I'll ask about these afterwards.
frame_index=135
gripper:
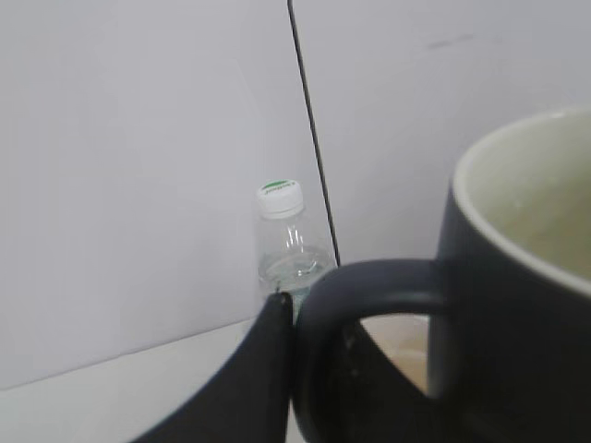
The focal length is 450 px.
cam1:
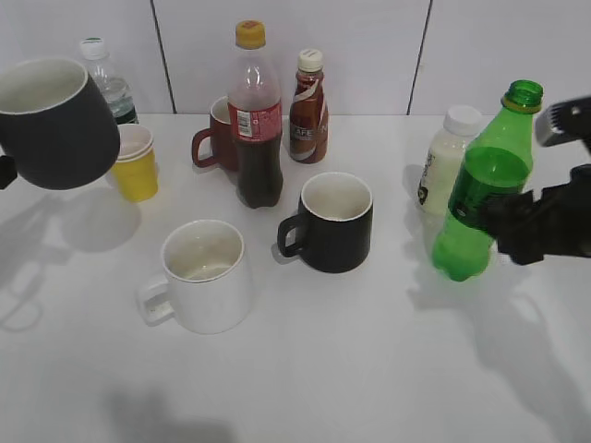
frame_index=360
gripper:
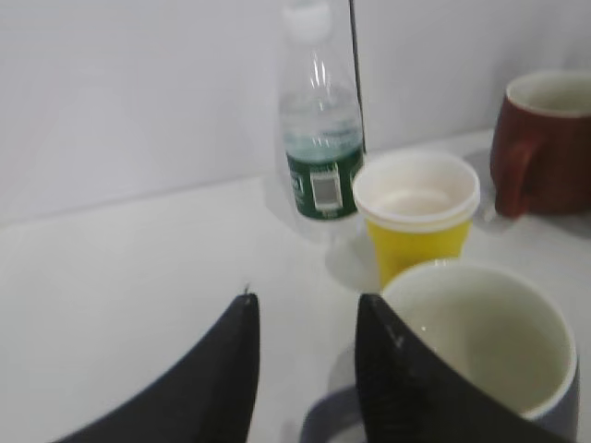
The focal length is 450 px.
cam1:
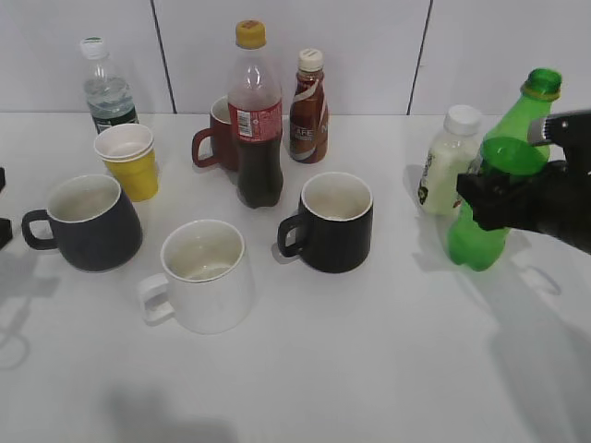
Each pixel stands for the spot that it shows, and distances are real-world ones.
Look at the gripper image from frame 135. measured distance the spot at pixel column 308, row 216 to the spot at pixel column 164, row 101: 16.6 cm
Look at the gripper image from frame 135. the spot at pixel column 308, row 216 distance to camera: 43.6 cm
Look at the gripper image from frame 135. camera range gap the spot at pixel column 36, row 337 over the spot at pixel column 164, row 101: 6.2 cm
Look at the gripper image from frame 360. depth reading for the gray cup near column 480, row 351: 22.5 cm
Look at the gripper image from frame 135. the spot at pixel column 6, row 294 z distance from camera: 40.5 cm
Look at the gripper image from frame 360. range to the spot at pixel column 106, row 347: 31.1 cm
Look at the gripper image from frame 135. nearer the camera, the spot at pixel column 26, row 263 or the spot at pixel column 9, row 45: the spot at pixel column 9, row 45
